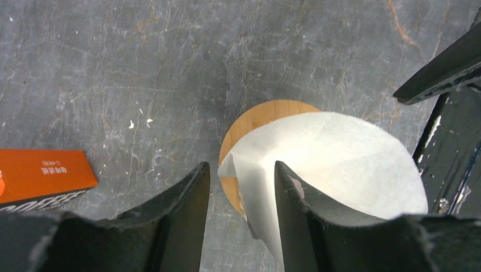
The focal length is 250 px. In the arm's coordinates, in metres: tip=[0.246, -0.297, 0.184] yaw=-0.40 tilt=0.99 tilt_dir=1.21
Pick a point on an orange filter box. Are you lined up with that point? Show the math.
Orange filter box: at (47, 177)
Spot straight below the gripper: (241, 167)
Gap right in the picture ~ -0.203 m
Gap up in the picture ~ -0.010 m
Picture right, in the arm's axes = (cos(yaw), sin(yaw)) = (cos(-0.40), sin(-0.40)) = (0.921, -0.389)
Picture up, in the arm's axes = (-sin(yaw), cos(yaw)) = (0.389, 0.921)
Move = gap right * picture right + gap up * picture up = -0.203 * (0.921, -0.389) + (-0.010) * (0.389, 0.921) = (-0.191, 0.070) m
Goal = tip + move = (0.246, -0.297) + (-0.191, 0.070) = (0.055, -0.227) m
Distance to move = sqrt((-0.191)**2 + 0.070**2) = 0.203 m
Lined up (within 0.02 m)? 0.203 >= 0.02, so no
